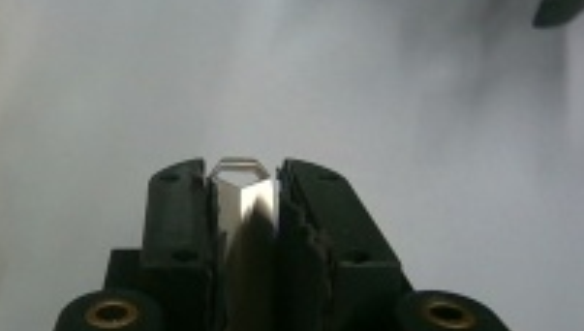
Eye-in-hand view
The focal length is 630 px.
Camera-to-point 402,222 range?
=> About 26.4 cm.
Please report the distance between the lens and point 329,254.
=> About 7.9 cm.
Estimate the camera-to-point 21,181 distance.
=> About 25.0 cm.
